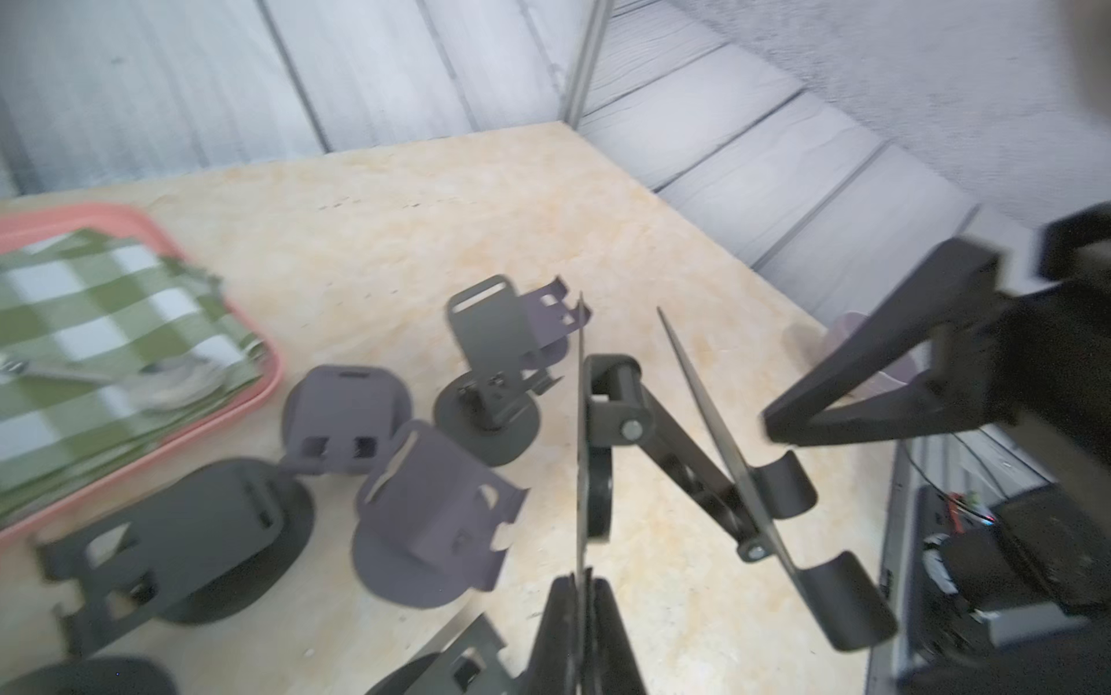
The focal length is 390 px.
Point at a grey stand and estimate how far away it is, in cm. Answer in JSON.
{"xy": [430, 519], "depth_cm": 20.3}
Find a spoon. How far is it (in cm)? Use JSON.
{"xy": [171, 382], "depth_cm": 23.5}
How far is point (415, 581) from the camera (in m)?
0.236
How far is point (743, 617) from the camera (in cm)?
29.4
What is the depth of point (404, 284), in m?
0.369
